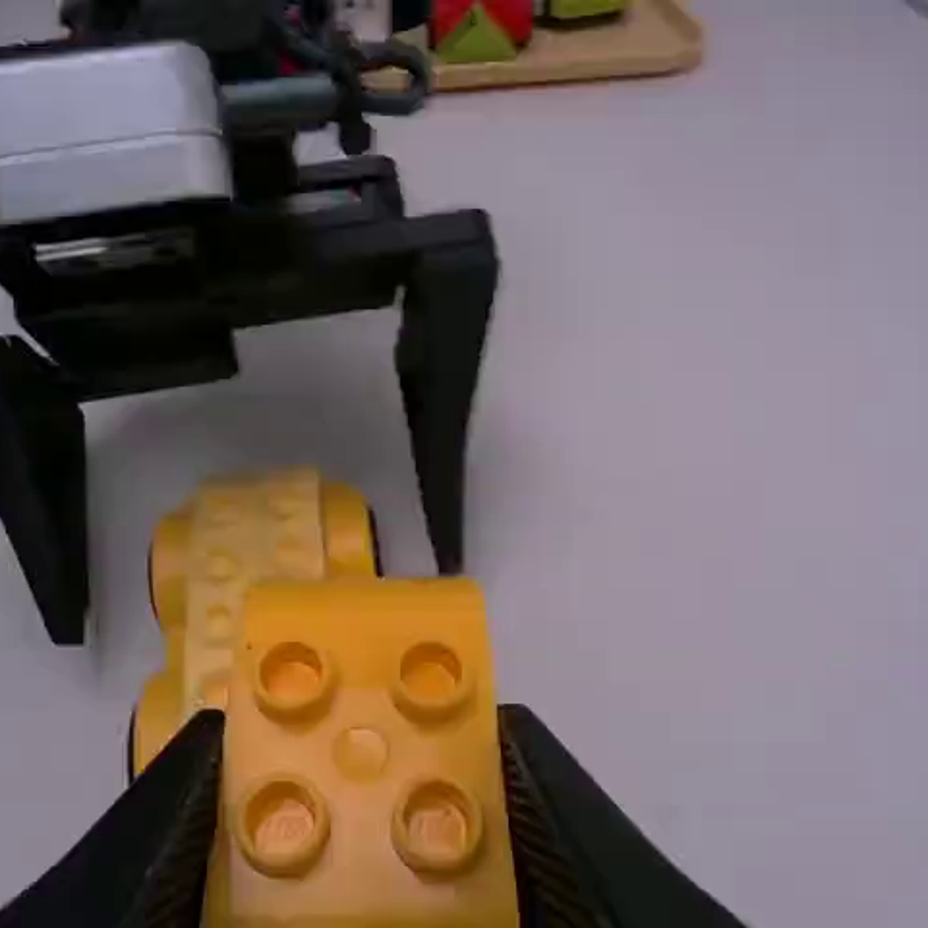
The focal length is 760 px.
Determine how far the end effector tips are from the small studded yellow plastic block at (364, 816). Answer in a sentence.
Measured from the fingertips, the small studded yellow plastic block at (364, 816) is 0.5 in away.

